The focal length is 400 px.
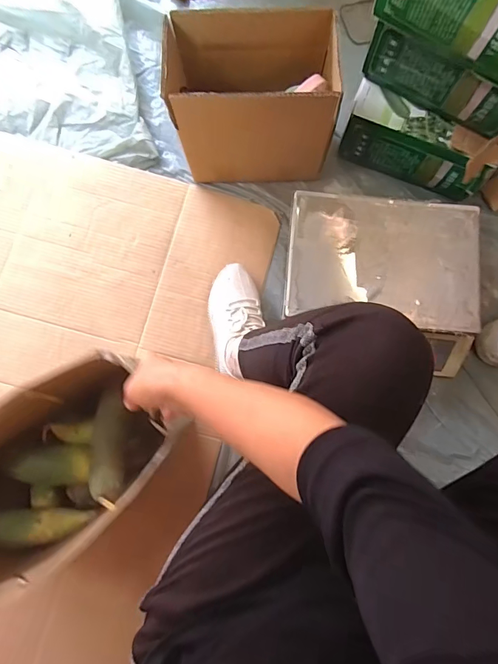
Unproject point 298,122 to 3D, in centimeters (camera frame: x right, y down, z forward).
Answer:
(9.2, -38.9, 71.4)

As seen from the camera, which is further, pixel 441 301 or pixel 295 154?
pixel 295 154

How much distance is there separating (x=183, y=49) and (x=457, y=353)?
0.711 metres

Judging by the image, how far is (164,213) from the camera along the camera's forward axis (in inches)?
31.46

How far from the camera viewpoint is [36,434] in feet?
2.090

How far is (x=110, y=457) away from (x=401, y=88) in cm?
75.8

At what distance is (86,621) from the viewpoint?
735mm

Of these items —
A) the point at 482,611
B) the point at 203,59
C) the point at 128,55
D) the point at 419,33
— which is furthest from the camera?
the point at 128,55

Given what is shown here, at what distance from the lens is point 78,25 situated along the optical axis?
810mm

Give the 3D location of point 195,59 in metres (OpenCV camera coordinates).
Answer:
(-0.091, -0.466, 0.654)

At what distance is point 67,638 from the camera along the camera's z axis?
2.387ft

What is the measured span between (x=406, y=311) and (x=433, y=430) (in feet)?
0.774

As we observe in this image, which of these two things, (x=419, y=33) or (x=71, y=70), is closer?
(x=419, y=33)

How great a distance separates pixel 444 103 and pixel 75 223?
0.714 metres

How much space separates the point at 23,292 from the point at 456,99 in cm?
85.7

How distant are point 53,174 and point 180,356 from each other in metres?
0.458

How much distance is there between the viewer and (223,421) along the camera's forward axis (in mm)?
331

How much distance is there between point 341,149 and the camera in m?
0.801

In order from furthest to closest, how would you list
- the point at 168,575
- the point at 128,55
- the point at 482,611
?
the point at 128,55 > the point at 168,575 > the point at 482,611

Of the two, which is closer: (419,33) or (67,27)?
(419,33)

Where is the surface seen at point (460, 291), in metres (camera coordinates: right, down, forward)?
(0.363, -0.071, 0.672)

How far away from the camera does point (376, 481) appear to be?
8.72 inches

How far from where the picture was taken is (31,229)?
793 mm
